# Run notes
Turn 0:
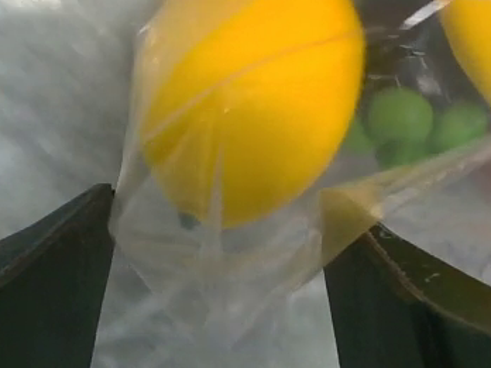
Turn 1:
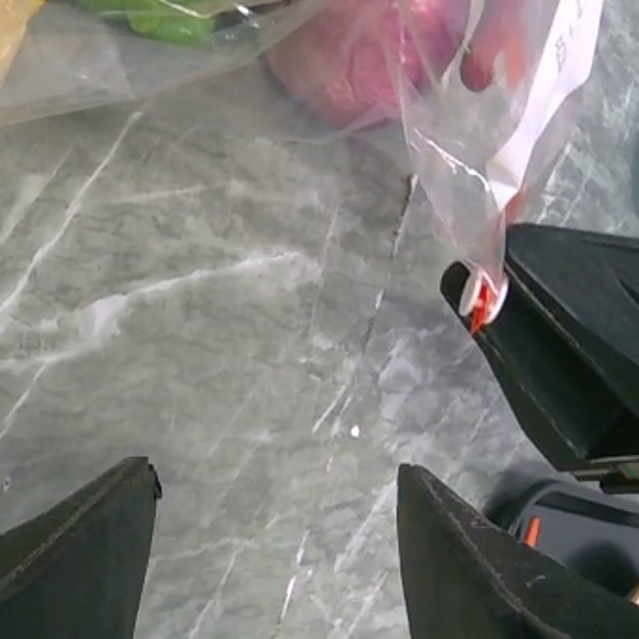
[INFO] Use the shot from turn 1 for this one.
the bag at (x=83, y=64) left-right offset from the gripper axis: 62 mm left
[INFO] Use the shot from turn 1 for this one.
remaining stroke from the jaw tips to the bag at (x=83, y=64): 134 mm
